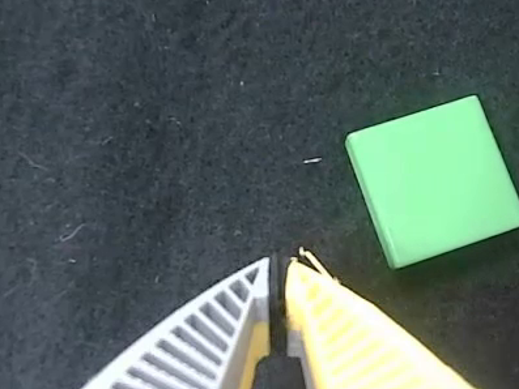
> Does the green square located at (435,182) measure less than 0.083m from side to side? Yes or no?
Yes
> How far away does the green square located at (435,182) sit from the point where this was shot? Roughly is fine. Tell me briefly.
Approximately 0.14m.
